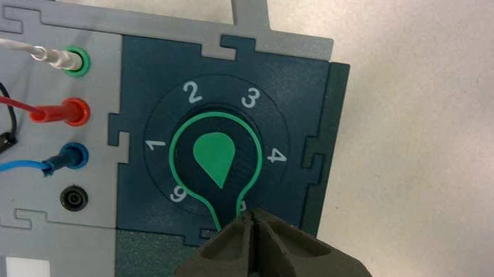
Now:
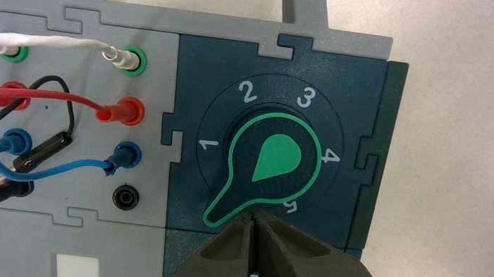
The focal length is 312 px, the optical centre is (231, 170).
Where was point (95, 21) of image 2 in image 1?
[35, 20]
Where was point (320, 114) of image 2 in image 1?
[265, 114]
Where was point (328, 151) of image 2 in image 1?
[275, 151]
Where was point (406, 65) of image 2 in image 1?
[348, 66]
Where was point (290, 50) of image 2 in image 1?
[233, 51]
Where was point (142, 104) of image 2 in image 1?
[87, 105]
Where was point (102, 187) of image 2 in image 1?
[49, 189]
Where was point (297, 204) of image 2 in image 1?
[245, 203]
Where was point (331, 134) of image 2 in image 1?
[277, 134]
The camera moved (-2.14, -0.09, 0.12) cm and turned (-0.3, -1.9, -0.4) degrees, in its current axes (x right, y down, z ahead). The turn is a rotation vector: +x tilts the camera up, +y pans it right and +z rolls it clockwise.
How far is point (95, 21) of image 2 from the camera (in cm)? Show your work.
Same point in image 1: (35, 20)
Lens distortion: small
Corrected for the turn = (35, 20) rotated by (0.3, 1.9, 0.4) degrees = (50, 20)
Disparity in x = 50 − 95 = -45 px
Pixels from centre = 50 − 231 = -181 px
Depth = (focal length × move right − pixels from centre × move ahead) / disparity = (312 × (-2.14) − (-181) × 0.12) / (-45) = (-667.68 − (-21.72)) / (-45) = -645.96 / (-45) = 14.4 cm
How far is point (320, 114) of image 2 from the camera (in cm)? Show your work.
Same point in image 1: (265, 114)
Lens distortion: small
Corrected for the turn = (265, 114) rotated by (0.3, 1.9, 0.4) degrees = (276, 112)
Disparity in x = 276 − 320 = -44 px
Pixels from centre = 276 − 231 = 45 px
Depth = (focal length × move right − pixels from centre × move ahead) / disparity = (312 × (-2.14) − 45 × 0.12) / (-44) = (-667.68 − 5.4) / (-44) = -673.08 / (-44) = 15.3 cm
